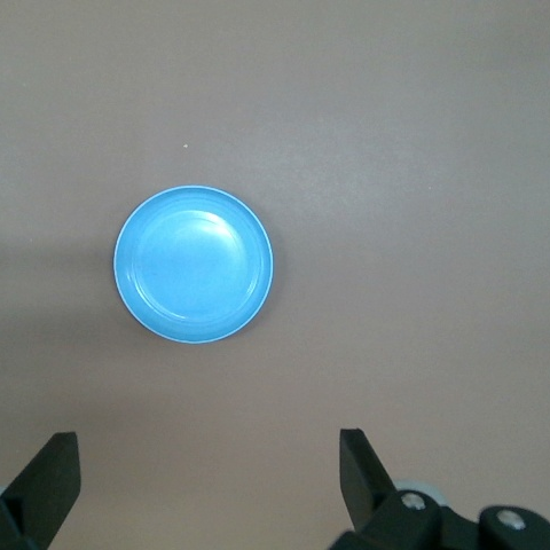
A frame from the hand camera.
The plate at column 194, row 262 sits 56.8 centimetres from the camera.
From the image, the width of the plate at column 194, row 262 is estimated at 19.9 centimetres.
